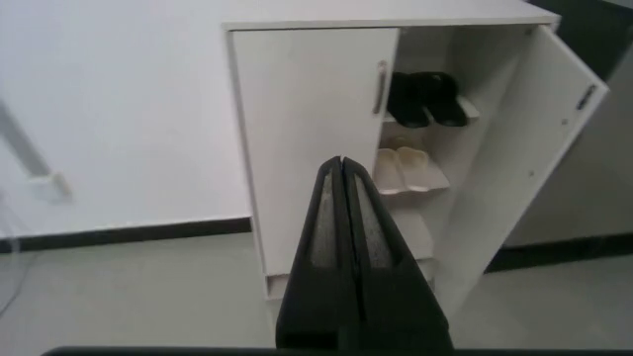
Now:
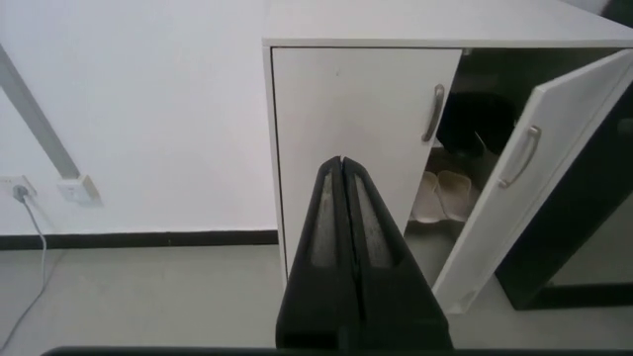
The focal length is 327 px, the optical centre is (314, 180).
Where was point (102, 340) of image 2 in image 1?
[83, 334]
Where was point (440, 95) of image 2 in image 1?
[384, 71]
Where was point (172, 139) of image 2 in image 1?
[143, 132]
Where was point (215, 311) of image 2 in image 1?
[195, 298]
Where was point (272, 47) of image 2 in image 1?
[231, 31]
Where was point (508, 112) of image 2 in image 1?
[452, 88]
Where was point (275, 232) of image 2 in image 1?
[248, 220]
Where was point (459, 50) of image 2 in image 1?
[396, 29]
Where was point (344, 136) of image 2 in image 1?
[303, 112]
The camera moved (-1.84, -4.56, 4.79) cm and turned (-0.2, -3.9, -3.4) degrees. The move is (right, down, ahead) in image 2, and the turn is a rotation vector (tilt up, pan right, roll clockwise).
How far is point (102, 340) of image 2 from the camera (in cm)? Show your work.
Same point in image 1: (83, 334)
Lens distortion: small
Corrected for the turn = (83, 334) rotated by (0.2, 3.9, 3.4) degrees = (107, 313)
Disparity in y = 313 - 340 = -27 px
Pixels from centre = 313 - 180 = 133 px
Depth = (focal length × move down - pixels from centre × move ahead) / disparity = (327 × (-4.56) - 133 × 4.79) / (-27) = (-1491.12 - 637.07) / (-27) = -2128.19 / (-27) = 78.8 cm
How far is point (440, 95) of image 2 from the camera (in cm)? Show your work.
Same point in image 1: (384, 71)
Lens distortion: small
Corrected for the turn = (384, 71) rotated by (0.2, 3.9, 3.4) degrees = (414, 73)
Disparity in x = 414 - 440 = -26 px
Pixels from centre = 414 - 314 = 100 px
Depth = (focal length × move right - pixels from centre × move ahead) / disparity = (327 × (-1.84) - 100 × 4.79) / (-26) = (-601.68 - 479) / (-26) = -1080.68 / (-26) = 41.6 cm
